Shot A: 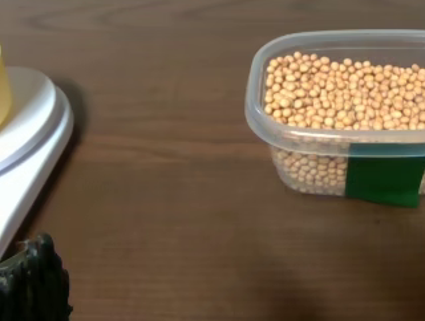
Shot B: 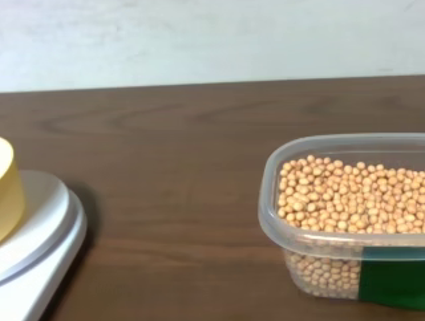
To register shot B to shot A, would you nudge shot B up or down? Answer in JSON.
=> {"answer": "up"}
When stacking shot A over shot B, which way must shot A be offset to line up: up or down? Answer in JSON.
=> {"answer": "down"}
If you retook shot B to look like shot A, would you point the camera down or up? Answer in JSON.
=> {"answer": "down"}
